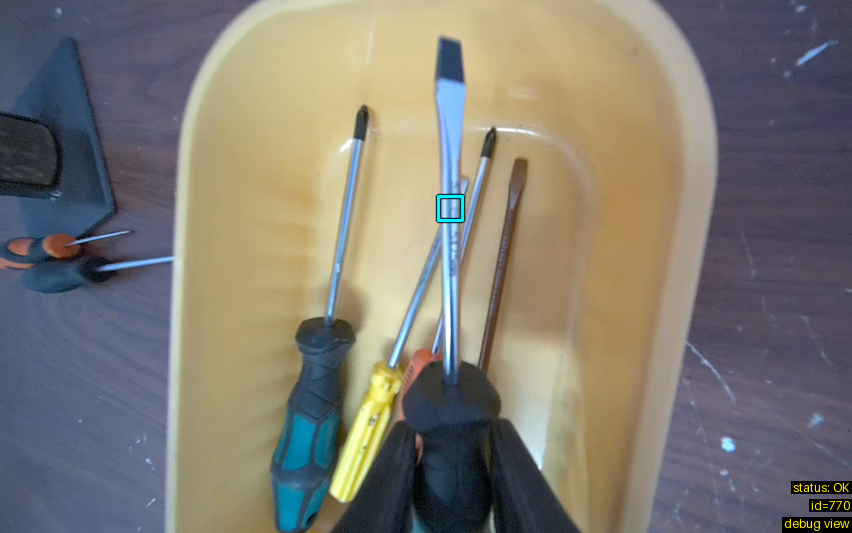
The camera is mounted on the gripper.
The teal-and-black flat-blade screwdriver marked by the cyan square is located 6.8 centimetres from the end effector's fingertips.
